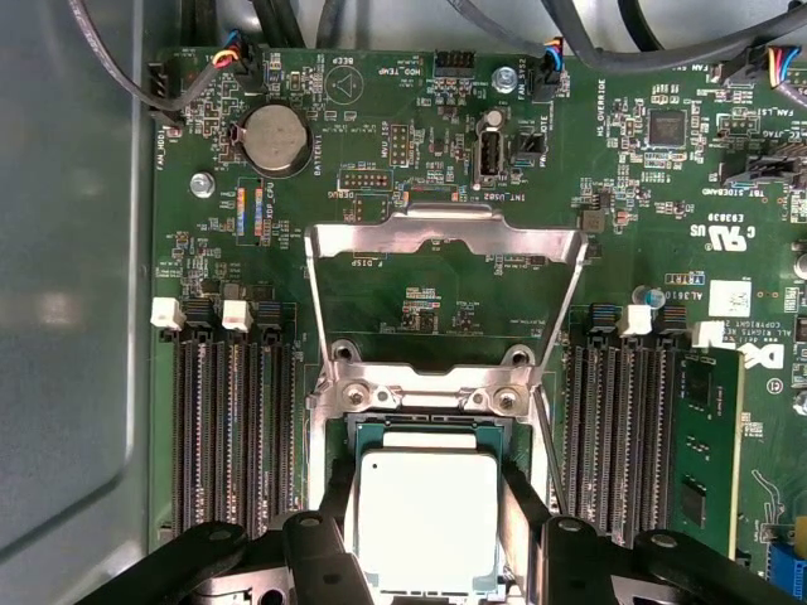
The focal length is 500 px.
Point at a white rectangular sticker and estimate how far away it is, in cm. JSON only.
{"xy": [729, 296], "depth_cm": 16.1}
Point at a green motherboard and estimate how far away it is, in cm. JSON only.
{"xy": [623, 158], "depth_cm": 16.0}
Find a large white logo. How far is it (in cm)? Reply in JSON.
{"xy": [769, 356], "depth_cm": 16.1}
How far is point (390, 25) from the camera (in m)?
0.174
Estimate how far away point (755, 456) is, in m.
0.162
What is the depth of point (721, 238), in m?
0.160
